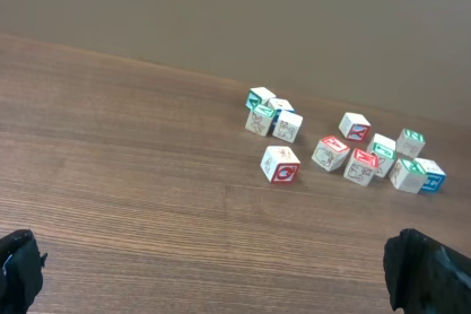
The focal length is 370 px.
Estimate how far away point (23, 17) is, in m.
0.57
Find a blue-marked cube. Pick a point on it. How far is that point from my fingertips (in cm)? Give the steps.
Where the fingertips would meet: at (215, 249), depth ~ 9.5 cm
Blue-marked cube: at (435, 180), depth ~ 46.9 cm
Ahead = object depth - fingertip depth = 46.9 - 9.5 = 37.4 cm
Right of the fingertips ~ 28.0 cm
Down from the fingertips ~ 4.4 cm
Total distance = sqrt(ahead**2 + right**2 + down**2) = sqrt(37.4**2 + 28.0**2 + 4.4**2) = 46.9 cm
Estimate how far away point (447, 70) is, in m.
0.65
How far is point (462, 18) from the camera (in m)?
0.60
